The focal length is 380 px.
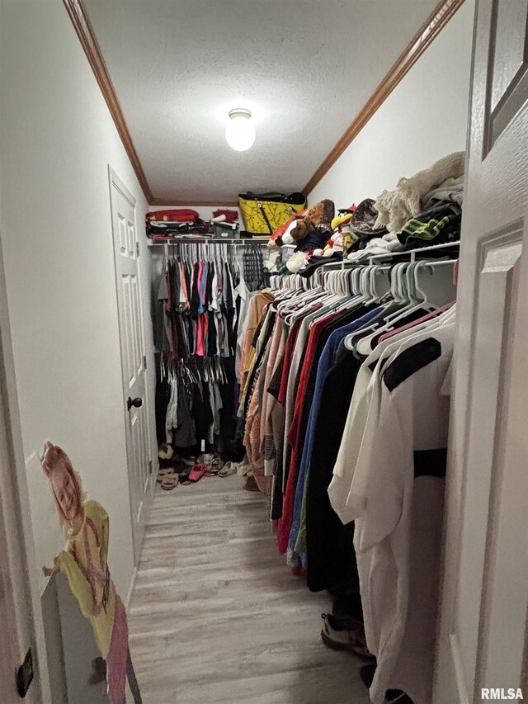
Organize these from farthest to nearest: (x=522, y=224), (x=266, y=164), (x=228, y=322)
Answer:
(x=228, y=322) → (x=266, y=164) → (x=522, y=224)

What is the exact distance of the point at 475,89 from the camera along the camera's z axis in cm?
64

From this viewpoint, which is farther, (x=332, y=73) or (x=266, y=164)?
(x=266, y=164)

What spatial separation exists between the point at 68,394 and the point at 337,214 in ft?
6.13

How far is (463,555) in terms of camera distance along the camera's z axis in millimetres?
625

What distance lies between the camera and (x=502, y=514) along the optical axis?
0.45 m

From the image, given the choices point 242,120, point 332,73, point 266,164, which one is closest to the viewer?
point 332,73

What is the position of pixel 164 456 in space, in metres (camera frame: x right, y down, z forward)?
(-0.84, 0.89, 3.24)

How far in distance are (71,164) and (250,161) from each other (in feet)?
5.45

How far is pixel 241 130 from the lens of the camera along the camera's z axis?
6.40 feet

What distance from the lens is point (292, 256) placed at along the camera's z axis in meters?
2.58

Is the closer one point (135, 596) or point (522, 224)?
point (522, 224)

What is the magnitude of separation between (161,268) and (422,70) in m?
2.57

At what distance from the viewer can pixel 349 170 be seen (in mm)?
2352

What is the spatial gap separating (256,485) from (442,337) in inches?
92.6

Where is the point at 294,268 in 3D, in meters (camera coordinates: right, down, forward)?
(0.19, -0.51, 2.34)

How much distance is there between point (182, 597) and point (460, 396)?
6.03 feet

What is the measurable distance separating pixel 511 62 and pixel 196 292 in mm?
2838

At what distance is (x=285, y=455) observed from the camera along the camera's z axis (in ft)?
5.33

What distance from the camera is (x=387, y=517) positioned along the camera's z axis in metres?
0.86

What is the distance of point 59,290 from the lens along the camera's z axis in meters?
1.08

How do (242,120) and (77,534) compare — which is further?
(242,120)

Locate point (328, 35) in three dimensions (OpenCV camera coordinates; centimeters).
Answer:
(24, -118, 143)
